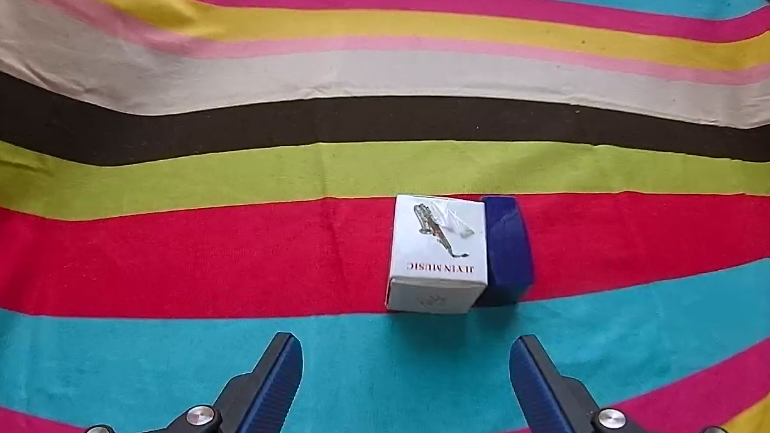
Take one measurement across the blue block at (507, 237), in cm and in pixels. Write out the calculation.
True span: about 5.4 cm
Edge pixels: (503, 305), (510, 196)
Span in the image = sqrt((510 - 503)^2 + (305 - 196)^2) = 109 px
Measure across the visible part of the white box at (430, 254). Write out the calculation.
True span: about 3.9 cm
Edge pixels: (391, 251), (486, 259)
Span in the image = sqrt((486 - 391)^2 + (259 - 251)^2) = 95 px
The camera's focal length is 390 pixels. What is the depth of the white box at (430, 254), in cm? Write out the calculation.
Depth = focal length * true span / span in the image = 390 * 3.9 / 95 = 16.0 cm
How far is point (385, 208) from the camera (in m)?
0.212
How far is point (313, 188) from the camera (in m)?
0.215
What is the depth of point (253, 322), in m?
0.176
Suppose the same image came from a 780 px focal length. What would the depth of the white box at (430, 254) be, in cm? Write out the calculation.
Depth = focal length * true span / span in the image = 780 * 3.9 / 95 = 32.0 cm
